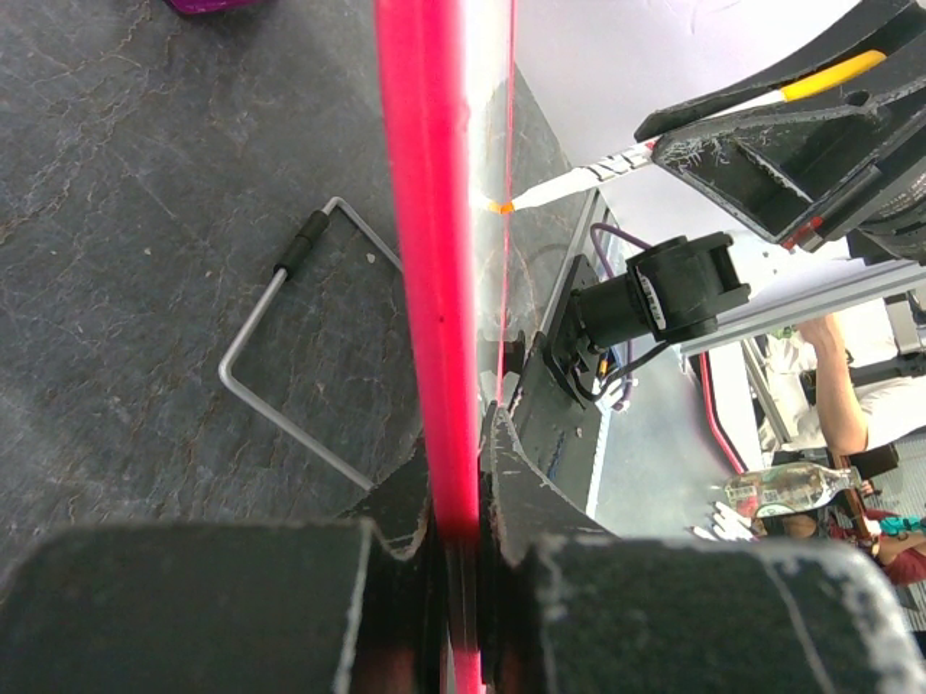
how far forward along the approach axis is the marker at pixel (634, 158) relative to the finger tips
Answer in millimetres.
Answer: About 136 millimetres.
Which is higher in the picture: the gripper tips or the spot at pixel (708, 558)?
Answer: The gripper tips.
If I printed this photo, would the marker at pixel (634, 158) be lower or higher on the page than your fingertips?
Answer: Higher.
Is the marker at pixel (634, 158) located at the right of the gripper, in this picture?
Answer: Yes.
